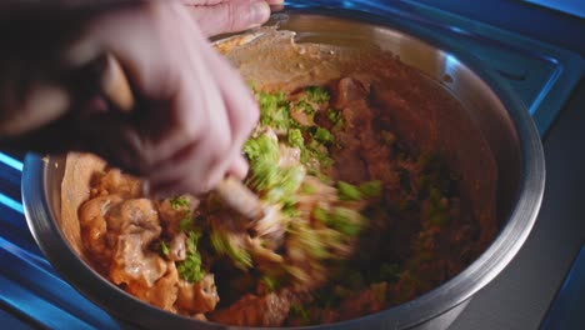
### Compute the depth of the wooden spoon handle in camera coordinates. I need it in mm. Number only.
519

